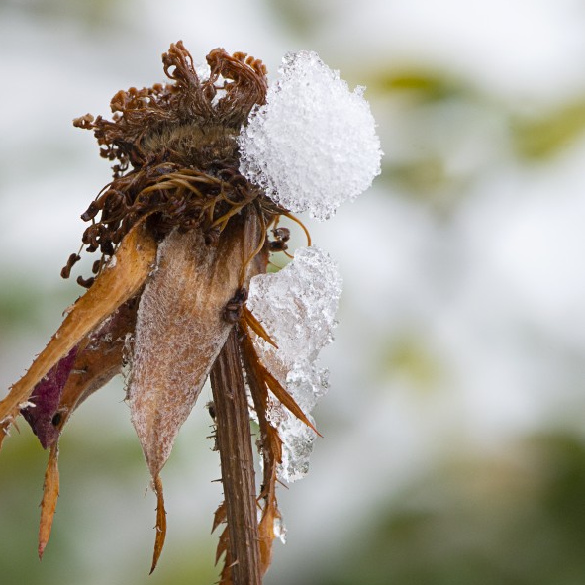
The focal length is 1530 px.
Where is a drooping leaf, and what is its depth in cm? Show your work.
Pixel: (181, 336)
Edges: (154, 564), (229, 223)
Size in pixels = √((229 − 154)² + (564 − 223)²) = 349 px
Physical size ≈ 2.5 cm
Distance from the camera = focal length × physical size ÷ size in pixels = 1530 × 2.5 ÷ 349 = 11.0 cm
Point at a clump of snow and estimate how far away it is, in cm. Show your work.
Pixel: (297, 344)
Edges: (291, 481), (301, 247)
Size in pixels = √((301 − 291)² + (481 − 247)²) = 234 px
Physical size ≈ 1.7 cm
Distance from the camera = focal length × physical size ÷ size in pixels = 1530 × 1.7 ÷ 234 = 11.1 cm
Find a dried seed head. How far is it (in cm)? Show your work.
Pixel: (177, 151)
Edges: (100, 262), (244, 54)
Size in pixels = √((244 − 100)² + (262 − 54)²) = 253 px
Physical size ≈ 1.9 cm
Distance from the camera = focal length × physical size ÷ size in pixels = 1530 × 1.9 ÷ 253 = 11.5 cm
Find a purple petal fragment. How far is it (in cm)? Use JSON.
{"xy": [48, 401], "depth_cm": 11.0}
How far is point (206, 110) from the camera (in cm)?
11.3
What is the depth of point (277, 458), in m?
0.12
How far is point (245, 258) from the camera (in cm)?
11.2
